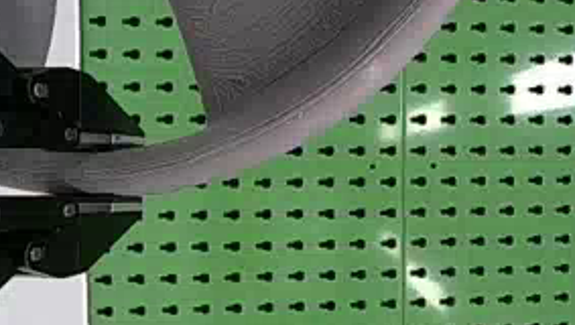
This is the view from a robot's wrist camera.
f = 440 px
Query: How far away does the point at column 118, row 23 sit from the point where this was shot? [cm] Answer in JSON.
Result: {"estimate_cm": 69.0}
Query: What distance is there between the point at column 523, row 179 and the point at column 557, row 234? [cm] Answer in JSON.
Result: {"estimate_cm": 11.0}
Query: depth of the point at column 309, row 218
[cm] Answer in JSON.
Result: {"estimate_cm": 69.4}
